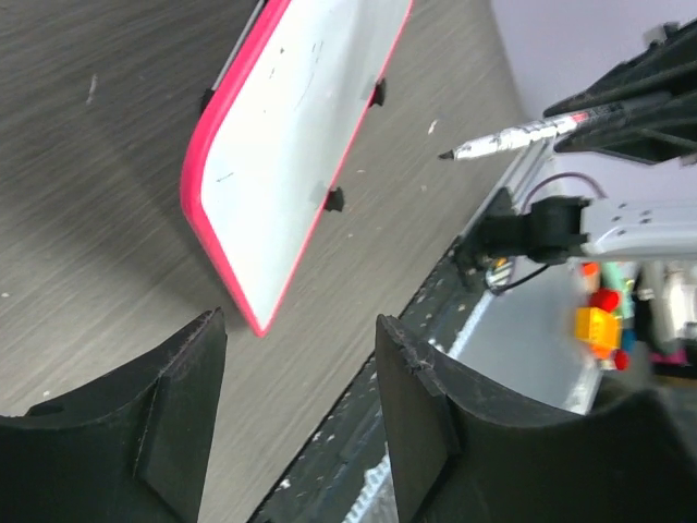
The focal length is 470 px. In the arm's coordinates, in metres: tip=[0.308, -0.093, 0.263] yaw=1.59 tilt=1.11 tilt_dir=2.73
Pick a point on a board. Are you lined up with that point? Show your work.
Board: pixel (297, 87)
Going straight down, the gripper lands at: (83, 309)
Offset right in the image ≈ 0.042 m
Offset up in the image ≈ 0.107 m
Image right, in the arm's axes = (cos(yaw), sin(yaw)) = (cos(1.59), sin(1.59)) = (-0.019, 1.000)
Image up, in the arm's axes = (-sin(yaw), cos(yaw)) = (-1.000, -0.019)
Move = offset right * image right + offset up * image up = 0.042 * (-0.019, 1.000) + 0.107 * (-1.000, -0.019) = (-0.108, 0.040) m
Target = tip + move = (0.308, -0.093) + (-0.108, 0.040) = (0.200, -0.053) m
Distance to move = sqrt((-0.108)^2 + 0.040^2) = 0.115 m
Lined up (within 0.02 m)? 0.115 >= 0.02, so no
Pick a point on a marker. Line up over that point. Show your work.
Marker: pixel (512, 138)
Going straight down, the gripper lands at: (83, 309)
Offset right in the image ≈ 0.117 m
Offset up in the image ≈ 0.081 m
Image right, in the arm's axes = (cos(yaw), sin(yaw)) = (cos(1.59), sin(1.59)) = (-0.019, 1.000)
Image up, in the arm's axes = (-sin(yaw), cos(yaw)) = (-1.000, -0.019)
Move = offset right * image right + offset up * image up = 0.117 * (-0.019, 1.000) + 0.081 * (-1.000, -0.019) = (-0.083, 0.115) m
Target = tip + move = (0.308, -0.093) + (-0.083, 0.115) = (0.225, 0.022) m
Distance to move = sqrt((-0.083)^2 + 0.115^2) = 0.142 m
Lined up to begin with (within 0.02 m)? 0.142 >= 0.02, so no
